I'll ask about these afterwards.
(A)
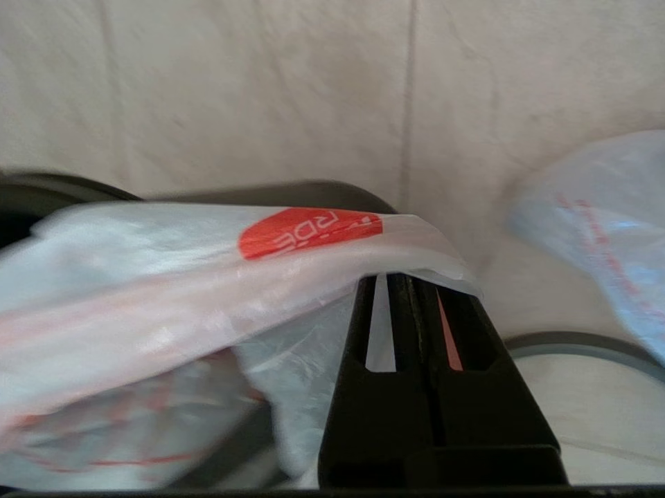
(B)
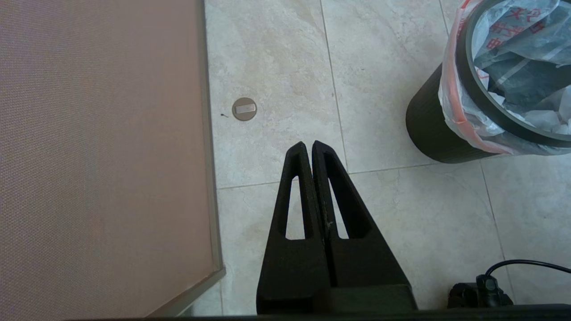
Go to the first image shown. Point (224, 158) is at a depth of 416 millimeters.
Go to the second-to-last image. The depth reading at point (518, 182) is 319 millimeters.
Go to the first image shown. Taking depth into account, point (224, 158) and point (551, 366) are 338 millimeters apart.
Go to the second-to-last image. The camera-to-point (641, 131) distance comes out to 249 millimeters.
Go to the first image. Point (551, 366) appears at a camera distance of 347 millimeters.
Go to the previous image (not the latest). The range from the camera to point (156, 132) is 448 millimeters.
